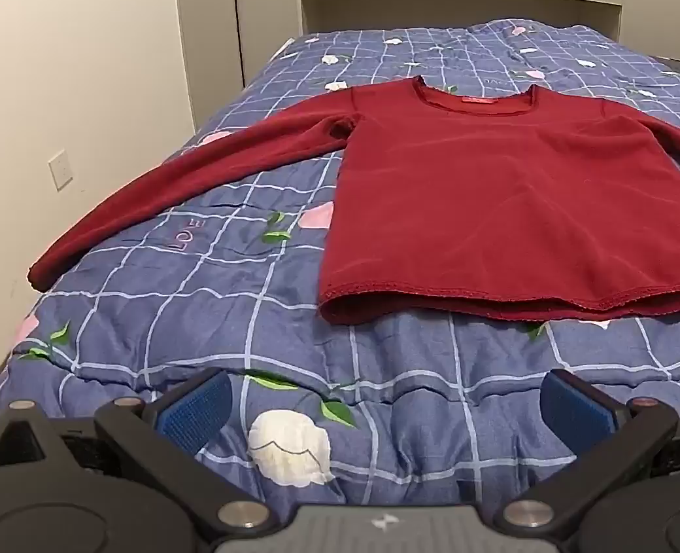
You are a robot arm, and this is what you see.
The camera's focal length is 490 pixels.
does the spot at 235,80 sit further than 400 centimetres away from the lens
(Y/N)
N.
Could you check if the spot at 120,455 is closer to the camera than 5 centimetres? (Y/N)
N.
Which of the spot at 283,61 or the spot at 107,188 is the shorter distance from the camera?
spot at 283,61
